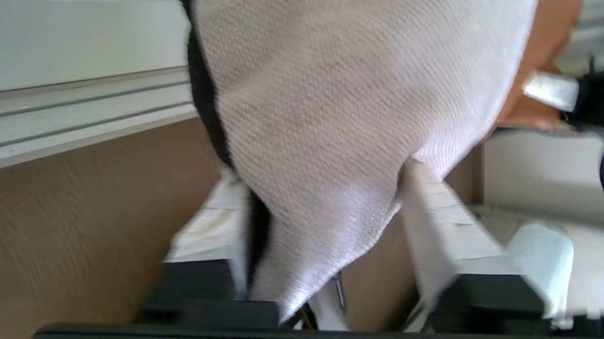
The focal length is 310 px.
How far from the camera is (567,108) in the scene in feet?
1.04

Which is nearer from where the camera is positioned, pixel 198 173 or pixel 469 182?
pixel 198 173

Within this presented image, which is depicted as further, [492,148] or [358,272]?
[492,148]

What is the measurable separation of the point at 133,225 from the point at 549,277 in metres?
1.96

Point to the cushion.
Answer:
[330,117]

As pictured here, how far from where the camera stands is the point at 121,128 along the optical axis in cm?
56.3

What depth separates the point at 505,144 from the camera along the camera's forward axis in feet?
6.64

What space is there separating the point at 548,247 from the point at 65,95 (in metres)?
2.27

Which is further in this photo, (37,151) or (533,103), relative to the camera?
(37,151)

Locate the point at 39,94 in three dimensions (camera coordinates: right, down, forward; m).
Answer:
(-0.408, -0.121, 0.472)

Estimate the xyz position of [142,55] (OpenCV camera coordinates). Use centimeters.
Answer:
(-24.7, -18.0, 47.0)

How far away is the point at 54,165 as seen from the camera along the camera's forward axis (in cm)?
53.7

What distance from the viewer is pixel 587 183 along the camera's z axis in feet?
5.80

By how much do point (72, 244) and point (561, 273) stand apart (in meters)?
2.16

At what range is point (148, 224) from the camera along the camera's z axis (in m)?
0.66

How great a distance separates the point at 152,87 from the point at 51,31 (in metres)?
0.21

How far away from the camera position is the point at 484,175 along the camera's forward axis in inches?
86.11

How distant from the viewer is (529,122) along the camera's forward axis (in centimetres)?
33.2
